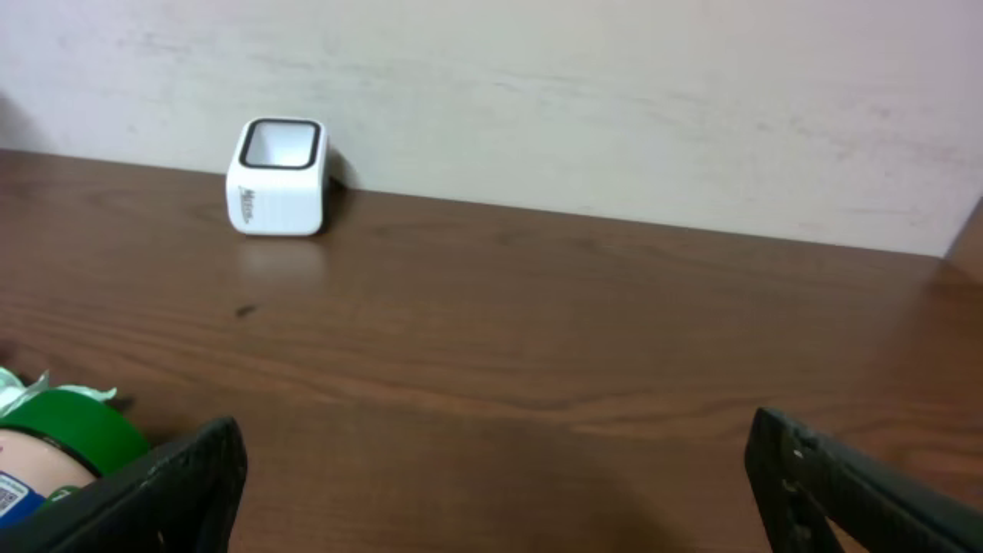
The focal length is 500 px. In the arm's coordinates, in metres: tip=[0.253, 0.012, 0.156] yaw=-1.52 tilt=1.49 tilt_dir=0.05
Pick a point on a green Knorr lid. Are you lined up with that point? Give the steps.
Green Knorr lid: pixel (59, 415)
Going straight down, the gripper lands: below the picture
Offset right in the picture ~ -0.179 m
Offset up in the picture ~ 0.088 m
Picture right, in the arm's axes = (cos(yaw), sin(yaw)) = (cos(-1.52), sin(-1.52)) = (0.051, -0.999)
Picture up, in the arm's axes = (-sin(yaw), cos(yaw)) = (0.999, 0.051)
Move = offset right * picture right + offset up * picture up = -0.179 * (0.051, -0.999) + 0.088 * (0.999, 0.051) = (0.079, 0.183) m
Goal = tip + move = (0.253, 0.012) + (0.079, 0.183) = (0.332, 0.195) m
Distance to move = sqrt(0.079**2 + 0.183**2) = 0.199 m
Lined up (within 0.02 m)? 0.199 >= 0.02, so no
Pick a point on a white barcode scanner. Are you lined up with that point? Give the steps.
White barcode scanner: pixel (274, 178)
Going straight down, the gripper lands: below the picture
Offset right in the picture ~ -0.198 m
Offset up in the picture ~ 0.385 m
Picture right, in the arm's axes = (cos(yaw), sin(yaw)) = (cos(-1.52), sin(-1.52)) = (0.051, -0.999)
Picture up, in the arm's axes = (-sin(yaw), cos(yaw)) = (0.999, 0.051)
Move = offset right * picture right + offset up * picture up = -0.198 * (0.051, -0.999) + 0.385 * (0.999, 0.051) = (0.375, 0.217) m
Goal = tip + move = (0.253, 0.012) + (0.375, 0.217) = (0.628, 0.229) m
Distance to move = sqrt(0.375**2 + 0.217**2) = 0.433 m
Lined up (within 0.02 m)? 0.433 >= 0.02, so no
